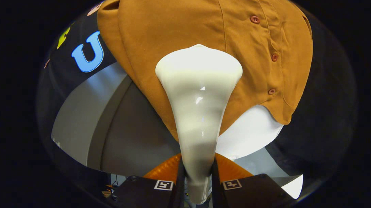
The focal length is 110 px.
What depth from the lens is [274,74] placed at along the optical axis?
0.141 m

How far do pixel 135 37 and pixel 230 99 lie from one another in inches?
6.92

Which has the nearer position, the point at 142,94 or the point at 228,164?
the point at 228,164

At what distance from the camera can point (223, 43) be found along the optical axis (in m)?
0.117

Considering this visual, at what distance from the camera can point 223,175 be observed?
7.4 centimetres

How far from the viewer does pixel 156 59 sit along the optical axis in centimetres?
13.0

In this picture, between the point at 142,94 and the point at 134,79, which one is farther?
the point at 142,94

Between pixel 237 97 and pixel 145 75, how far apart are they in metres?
0.147

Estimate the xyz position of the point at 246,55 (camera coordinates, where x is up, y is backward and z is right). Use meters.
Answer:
(0.079, -0.125, 0.083)

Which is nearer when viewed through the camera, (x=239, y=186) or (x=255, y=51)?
(x=239, y=186)

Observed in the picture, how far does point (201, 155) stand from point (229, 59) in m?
0.131

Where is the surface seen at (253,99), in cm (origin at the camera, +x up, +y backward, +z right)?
(0.9, -17.3, 12.1)

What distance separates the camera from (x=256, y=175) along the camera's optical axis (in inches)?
2.23

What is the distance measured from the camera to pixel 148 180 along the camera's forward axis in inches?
2.52

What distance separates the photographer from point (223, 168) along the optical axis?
8.8 cm

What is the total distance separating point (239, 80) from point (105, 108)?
18.3cm

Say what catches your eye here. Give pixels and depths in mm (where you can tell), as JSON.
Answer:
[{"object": "black booth cloth", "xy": [77, 38]}, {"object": "white garment steamer", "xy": [199, 102]}, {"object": "white mannequin torso", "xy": [250, 133]}, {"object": "mustard-brown shirt", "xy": [182, 24], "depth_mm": 102}]

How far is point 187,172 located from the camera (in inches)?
4.02
